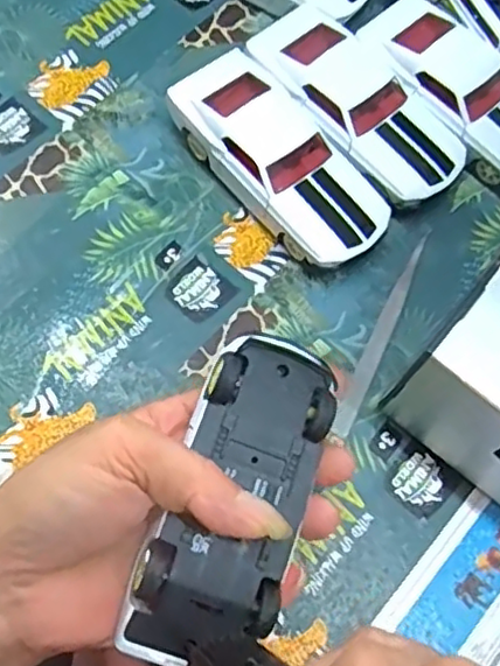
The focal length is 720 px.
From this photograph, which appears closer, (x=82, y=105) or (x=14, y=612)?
(x=14, y=612)

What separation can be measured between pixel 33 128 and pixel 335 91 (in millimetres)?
163

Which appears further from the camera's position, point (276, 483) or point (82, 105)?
point (82, 105)

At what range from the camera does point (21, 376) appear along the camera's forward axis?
335mm

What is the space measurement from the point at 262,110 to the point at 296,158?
3.0 centimetres

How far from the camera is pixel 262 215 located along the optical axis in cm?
37.7

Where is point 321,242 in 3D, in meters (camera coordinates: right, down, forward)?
(0.035, -0.044, 0.351)

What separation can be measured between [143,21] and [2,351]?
21.5cm

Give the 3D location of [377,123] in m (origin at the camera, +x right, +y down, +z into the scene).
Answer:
(0.067, -0.109, 0.374)

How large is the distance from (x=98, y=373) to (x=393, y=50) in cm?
23.0

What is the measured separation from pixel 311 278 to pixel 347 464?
116 mm

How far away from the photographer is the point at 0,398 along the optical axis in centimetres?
33.1

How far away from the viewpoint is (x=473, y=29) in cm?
38.8

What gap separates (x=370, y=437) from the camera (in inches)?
13.29

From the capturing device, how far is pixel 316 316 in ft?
1.18

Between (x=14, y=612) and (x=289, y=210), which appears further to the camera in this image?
(x=289, y=210)

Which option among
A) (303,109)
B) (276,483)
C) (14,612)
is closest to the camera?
(14,612)

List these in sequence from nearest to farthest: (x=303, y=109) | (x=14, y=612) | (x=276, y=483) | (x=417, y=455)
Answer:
(x=14, y=612) < (x=276, y=483) < (x=417, y=455) < (x=303, y=109)

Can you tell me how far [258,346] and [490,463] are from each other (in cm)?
12.9

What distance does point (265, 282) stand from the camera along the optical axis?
1.193 feet

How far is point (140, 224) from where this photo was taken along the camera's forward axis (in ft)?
1.21

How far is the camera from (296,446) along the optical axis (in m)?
0.28

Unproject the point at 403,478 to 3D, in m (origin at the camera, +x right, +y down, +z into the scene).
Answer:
(0.071, 0.068, 0.332)
